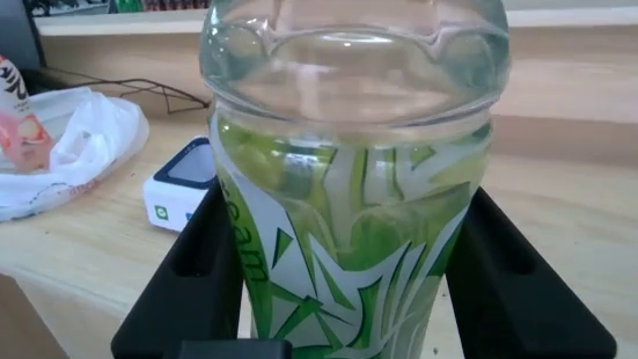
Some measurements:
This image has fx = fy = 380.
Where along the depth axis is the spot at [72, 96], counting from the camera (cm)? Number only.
64.0
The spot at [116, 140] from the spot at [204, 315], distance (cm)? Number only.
54.4
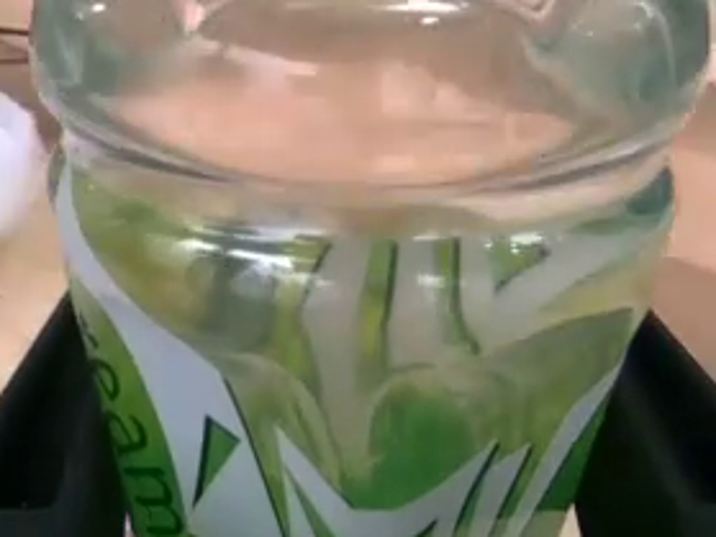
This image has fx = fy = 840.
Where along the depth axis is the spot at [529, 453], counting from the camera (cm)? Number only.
8.8
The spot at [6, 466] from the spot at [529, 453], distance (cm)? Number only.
5.4
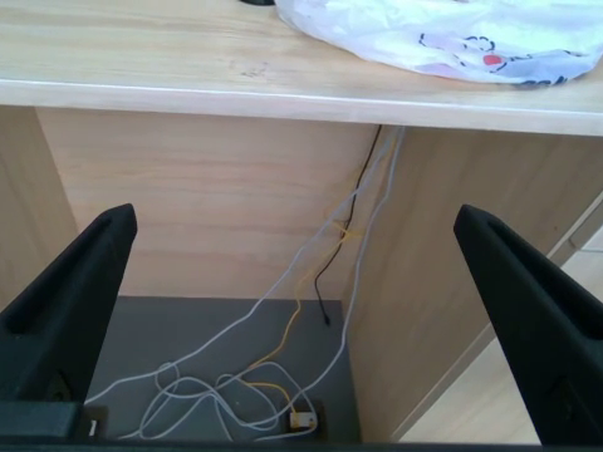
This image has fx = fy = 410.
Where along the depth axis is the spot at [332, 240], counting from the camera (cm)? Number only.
106.6
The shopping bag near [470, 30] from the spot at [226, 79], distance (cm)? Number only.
17.9
